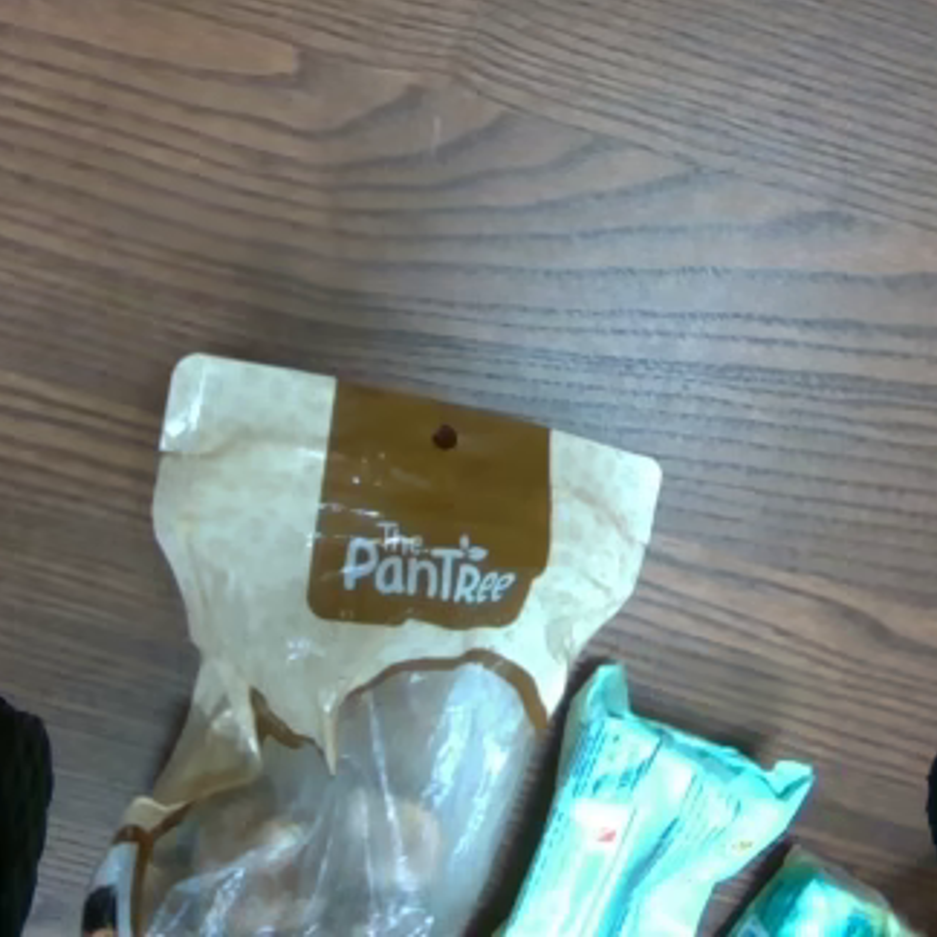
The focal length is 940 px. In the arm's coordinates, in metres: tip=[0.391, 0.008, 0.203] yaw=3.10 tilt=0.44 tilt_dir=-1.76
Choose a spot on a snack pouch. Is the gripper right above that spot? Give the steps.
Snack pouch: pixel (403, 533)
Spot straight below the gripper: (433, 533)
Gap right in the picture ≈ -0.008 m
Gap up in the picture ≈ 0.000 m
Picture right, in the arm's axes = (cos(yaw), sin(yaw)) = (cos(3.10), sin(3.10)) = (-0.999, 0.042)
Picture up, in the arm's axes = (-sin(yaw), cos(yaw)) = (-0.042, -0.999)
Move = gap right · picture right + gap up · picture up = -0.008 · (-0.999, 0.042) + 0.000 · (-0.042, -0.999) = (0.008, 0.000) m
New position = tip + move = (0.391, 0.008) + (0.008, 0.000) = (0.399, 0.008) m
Length of the move = √(0.008² + 0.000²) = 0.008 m
Lined up (within 0.02 m)? 0.008 < 0.02, so yes
